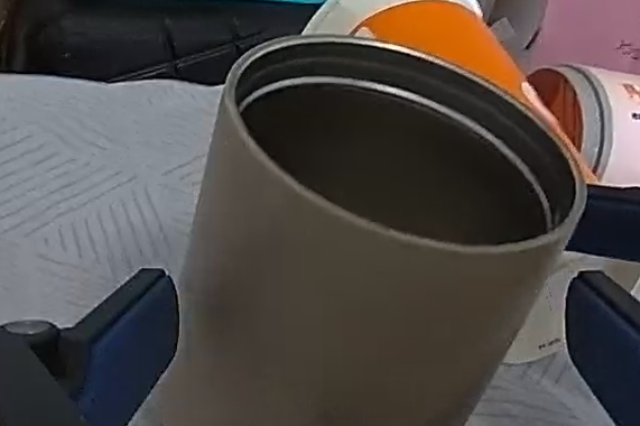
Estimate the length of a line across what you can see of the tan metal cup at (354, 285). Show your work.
True span ≈ 6.5 cm
Edges: (188, 248), (521, 322)
Span in pixels = √((521 − 188)² + (322 − 248)²) = 341 px
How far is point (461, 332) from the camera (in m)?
0.14
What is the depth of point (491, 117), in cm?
18.3
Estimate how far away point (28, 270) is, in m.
0.23
